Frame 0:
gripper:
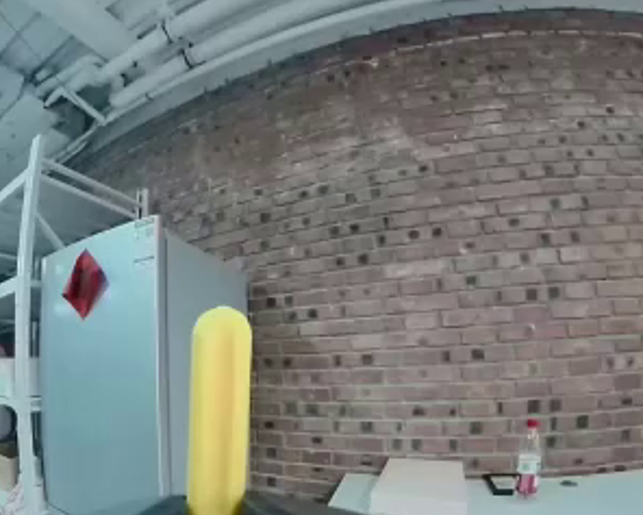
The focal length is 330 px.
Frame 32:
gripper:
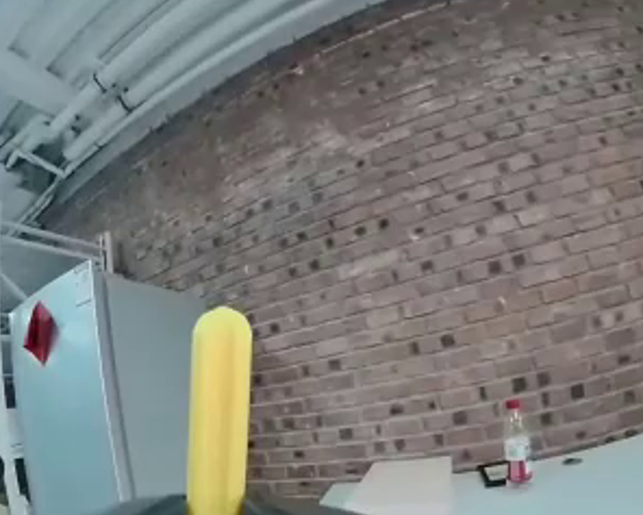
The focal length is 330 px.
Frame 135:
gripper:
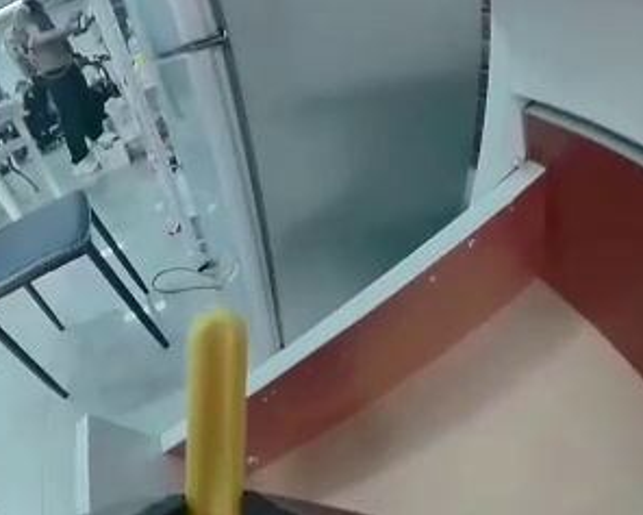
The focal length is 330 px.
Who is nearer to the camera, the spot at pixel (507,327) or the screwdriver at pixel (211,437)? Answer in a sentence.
The nearer to the camera, of the spot at pixel (507,327) and the screwdriver at pixel (211,437), is the screwdriver at pixel (211,437).
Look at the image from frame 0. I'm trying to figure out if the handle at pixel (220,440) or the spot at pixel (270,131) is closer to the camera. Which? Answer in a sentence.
Between the handle at pixel (220,440) and the spot at pixel (270,131), the one closer to the camera is the handle at pixel (220,440).
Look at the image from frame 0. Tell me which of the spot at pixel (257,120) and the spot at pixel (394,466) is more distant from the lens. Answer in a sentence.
For the spot at pixel (257,120) versus the spot at pixel (394,466), the deeper object is the spot at pixel (257,120).
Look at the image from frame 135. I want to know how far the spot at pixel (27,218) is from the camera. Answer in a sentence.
In camera coordinates, the spot at pixel (27,218) has a depth of 68 cm.
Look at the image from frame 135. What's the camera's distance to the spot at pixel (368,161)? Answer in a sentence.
The estimated depth of the spot at pixel (368,161) from the camera is 64 cm.
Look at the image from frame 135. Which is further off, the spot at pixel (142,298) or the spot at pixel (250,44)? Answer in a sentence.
Between the spot at pixel (142,298) and the spot at pixel (250,44), the greater distance from the camera belongs to the spot at pixel (142,298).
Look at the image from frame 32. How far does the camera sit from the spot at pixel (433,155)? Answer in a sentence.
The depth of the spot at pixel (433,155) is 123 cm.
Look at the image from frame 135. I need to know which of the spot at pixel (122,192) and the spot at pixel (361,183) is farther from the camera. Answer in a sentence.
From the camera's viewpoint, the farther of the spot at pixel (122,192) and the spot at pixel (361,183) is the spot at pixel (122,192).
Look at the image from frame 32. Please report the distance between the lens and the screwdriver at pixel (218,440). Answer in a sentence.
The picture puts the screwdriver at pixel (218,440) at a depth of 9 cm.
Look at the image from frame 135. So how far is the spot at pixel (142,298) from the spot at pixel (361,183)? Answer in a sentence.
Measured in 3D, the distance from the spot at pixel (142,298) to the spot at pixel (361,183) is 86 cm.
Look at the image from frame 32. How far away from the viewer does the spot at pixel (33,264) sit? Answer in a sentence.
From where the picture was taken, the spot at pixel (33,264) is about 117 cm away.
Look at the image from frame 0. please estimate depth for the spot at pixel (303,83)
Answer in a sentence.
The distance between the lens and the spot at pixel (303,83) is 156 cm.
